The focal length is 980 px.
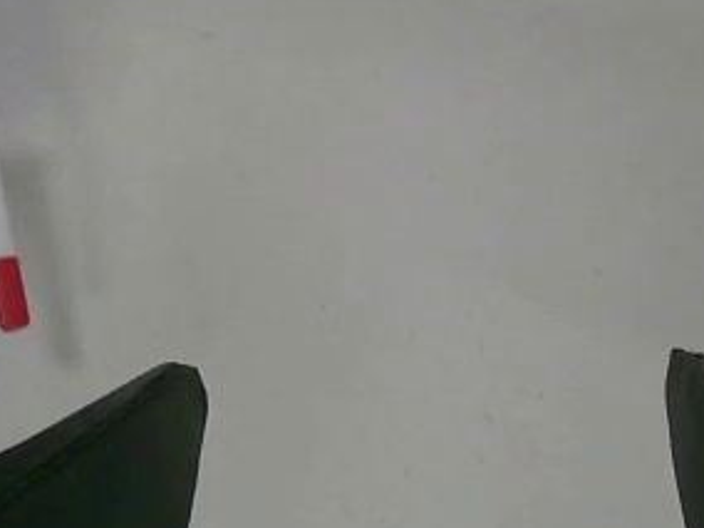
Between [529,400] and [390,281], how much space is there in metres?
0.076

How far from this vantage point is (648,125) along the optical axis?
0.340 meters

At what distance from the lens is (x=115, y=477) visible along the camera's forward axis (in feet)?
0.387

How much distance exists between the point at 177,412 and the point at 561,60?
0.878 feet

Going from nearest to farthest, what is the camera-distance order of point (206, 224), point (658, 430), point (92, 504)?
point (92, 504) < point (658, 430) < point (206, 224)

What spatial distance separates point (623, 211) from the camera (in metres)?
0.337

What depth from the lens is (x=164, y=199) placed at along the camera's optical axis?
46.0 cm

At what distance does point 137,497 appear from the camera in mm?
124

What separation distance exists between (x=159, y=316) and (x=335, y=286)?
92 millimetres

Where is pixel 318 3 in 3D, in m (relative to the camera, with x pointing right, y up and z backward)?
(-0.014, 0.117, -0.442)

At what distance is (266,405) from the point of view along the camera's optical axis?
0.397 meters

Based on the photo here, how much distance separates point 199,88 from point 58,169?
90 millimetres

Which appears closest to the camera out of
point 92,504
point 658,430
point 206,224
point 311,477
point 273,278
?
point 92,504

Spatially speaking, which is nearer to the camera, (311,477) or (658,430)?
(658,430)

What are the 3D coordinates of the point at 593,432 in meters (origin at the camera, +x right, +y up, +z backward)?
(0.081, -0.056, -0.321)

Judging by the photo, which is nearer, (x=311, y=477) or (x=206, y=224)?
(x=311, y=477)

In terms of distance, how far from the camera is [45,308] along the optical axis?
19.01 inches

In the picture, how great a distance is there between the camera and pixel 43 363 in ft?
1.553

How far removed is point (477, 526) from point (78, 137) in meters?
0.290

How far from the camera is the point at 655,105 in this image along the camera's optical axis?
0.340 meters

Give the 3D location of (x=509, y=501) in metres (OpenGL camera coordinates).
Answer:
(0.054, -0.081, -0.331)
